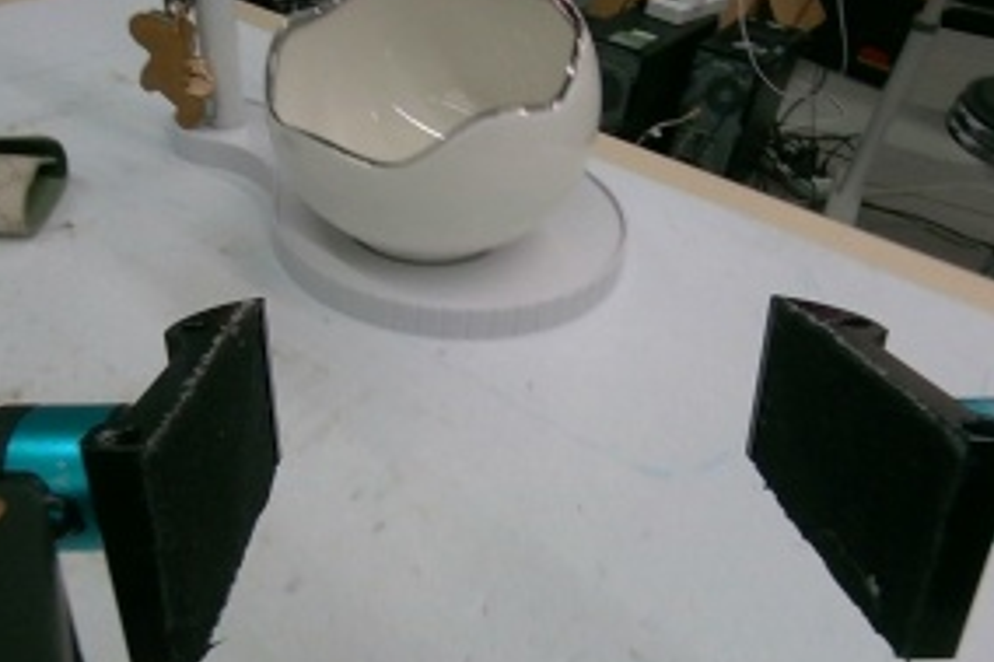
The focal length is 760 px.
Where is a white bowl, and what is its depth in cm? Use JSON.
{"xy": [435, 75], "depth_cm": 35.3}
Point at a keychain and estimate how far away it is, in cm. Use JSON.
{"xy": [180, 71], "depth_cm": 37.8}
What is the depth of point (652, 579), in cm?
23.1
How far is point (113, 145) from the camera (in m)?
0.407
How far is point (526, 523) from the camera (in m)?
0.242
